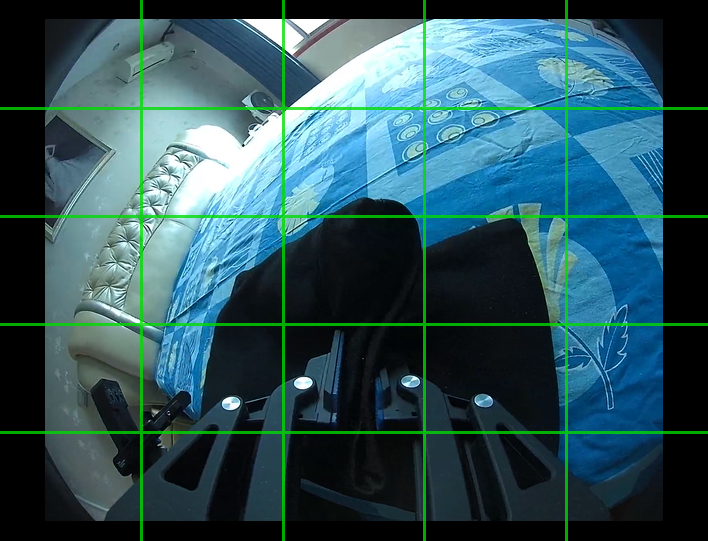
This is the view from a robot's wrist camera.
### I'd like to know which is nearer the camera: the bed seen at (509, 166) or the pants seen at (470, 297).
pants

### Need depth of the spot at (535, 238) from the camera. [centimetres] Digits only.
12.4

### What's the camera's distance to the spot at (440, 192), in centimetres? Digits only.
19.2

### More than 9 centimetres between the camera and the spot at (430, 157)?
yep

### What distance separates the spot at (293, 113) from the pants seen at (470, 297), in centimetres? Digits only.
121.2

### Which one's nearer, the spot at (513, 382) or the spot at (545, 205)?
spot at (513, 382)

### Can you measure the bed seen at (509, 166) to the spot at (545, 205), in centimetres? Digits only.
5.2

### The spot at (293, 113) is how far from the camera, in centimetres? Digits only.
93.1

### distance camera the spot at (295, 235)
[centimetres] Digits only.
32.0

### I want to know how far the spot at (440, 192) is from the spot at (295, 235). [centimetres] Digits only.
20.6

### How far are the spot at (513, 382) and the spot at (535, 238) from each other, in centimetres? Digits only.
9.5

